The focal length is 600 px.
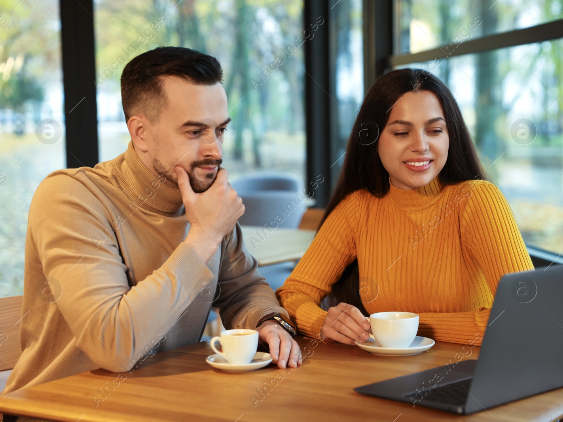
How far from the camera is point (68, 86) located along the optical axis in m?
3.75

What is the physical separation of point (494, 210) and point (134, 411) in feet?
3.44

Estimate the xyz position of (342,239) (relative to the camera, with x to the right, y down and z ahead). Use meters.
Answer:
(0.19, 0.09, 1.81)

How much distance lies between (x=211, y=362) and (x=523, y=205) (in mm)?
2297

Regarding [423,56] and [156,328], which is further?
[423,56]

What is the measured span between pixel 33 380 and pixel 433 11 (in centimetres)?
322

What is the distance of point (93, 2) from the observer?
3823 millimetres

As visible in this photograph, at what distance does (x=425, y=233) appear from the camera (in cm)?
170

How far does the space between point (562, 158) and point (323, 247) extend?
1556 mm

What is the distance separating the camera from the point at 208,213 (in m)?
1.41

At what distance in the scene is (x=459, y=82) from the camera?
11.2ft

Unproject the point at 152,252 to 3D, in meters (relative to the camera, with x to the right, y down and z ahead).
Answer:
(-0.32, 0.10, 1.48)

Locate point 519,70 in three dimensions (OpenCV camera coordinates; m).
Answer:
(1.18, -0.69, 2.95)

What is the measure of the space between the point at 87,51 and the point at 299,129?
6.62ft

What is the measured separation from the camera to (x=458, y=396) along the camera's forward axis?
1.01 m

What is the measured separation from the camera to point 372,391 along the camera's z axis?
105cm

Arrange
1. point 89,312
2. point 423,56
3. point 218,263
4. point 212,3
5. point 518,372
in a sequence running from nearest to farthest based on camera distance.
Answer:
point 518,372
point 89,312
point 218,263
point 423,56
point 212,3

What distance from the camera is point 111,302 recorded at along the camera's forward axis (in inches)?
48.1

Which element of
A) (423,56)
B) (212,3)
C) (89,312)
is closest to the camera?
(89,312)

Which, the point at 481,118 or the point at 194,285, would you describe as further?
the point at 481,118

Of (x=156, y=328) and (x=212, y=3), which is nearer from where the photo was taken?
(x=156, y=328)

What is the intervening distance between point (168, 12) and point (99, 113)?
1.07m

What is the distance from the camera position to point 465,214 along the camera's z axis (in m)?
1.61
